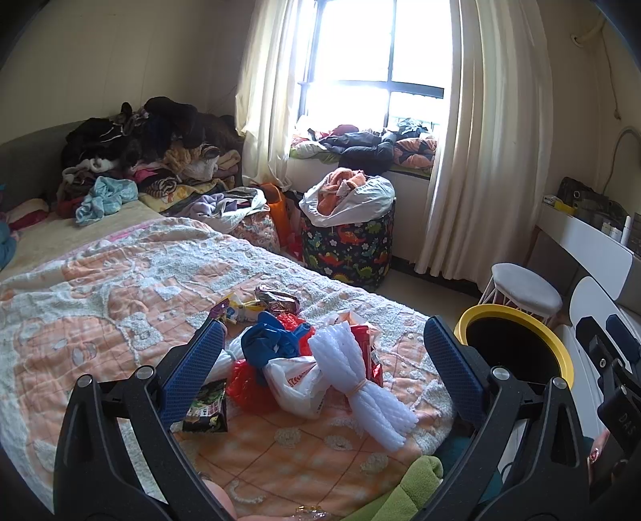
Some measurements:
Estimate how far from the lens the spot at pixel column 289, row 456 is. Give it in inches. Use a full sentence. In this image, the depth of the spot at pixel column 289, row 456 is roughly 6.9 in.
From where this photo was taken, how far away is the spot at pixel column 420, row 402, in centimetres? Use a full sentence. The spot at pixel column 420, row 402 is at a depth of 25.5 cm.
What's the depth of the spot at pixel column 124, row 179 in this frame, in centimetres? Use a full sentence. The spot at pixel column 124, row 179 lies at roughly 104.1 cm from the camera.
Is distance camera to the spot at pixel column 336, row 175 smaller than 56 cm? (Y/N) N
